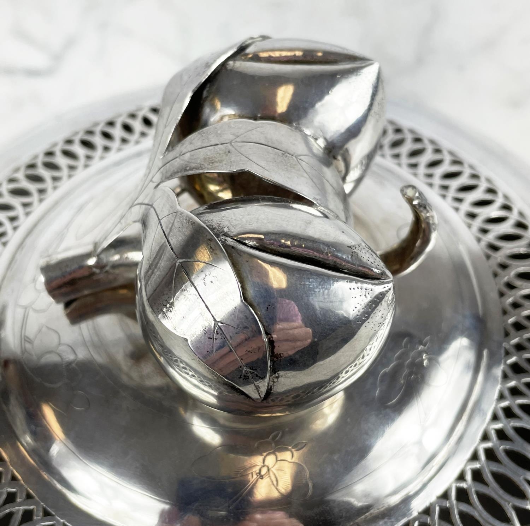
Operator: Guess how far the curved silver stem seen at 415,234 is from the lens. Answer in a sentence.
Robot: From where the picture was taken, the curved silver stem seen at 415,234 is about 13.5 centimetres away.
